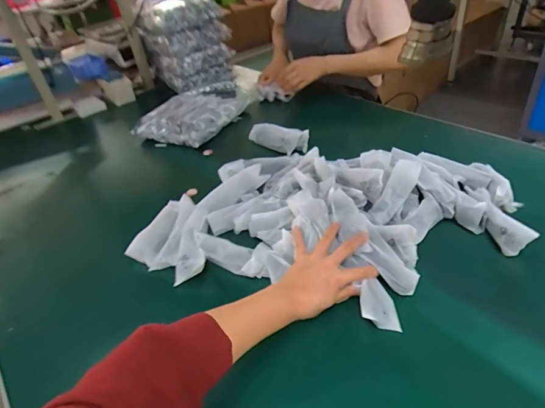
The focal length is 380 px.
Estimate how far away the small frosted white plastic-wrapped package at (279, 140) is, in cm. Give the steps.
Edges: (248, 134), (308, 144)
Actual span ≈ 14.7 cm
Span in pixels = √((308 − 248)² + (144 − 134)²) = 61 px
Depth = focal length × actual span / span in pixels = 380 × 14.7 / 61 = 91.6 cm
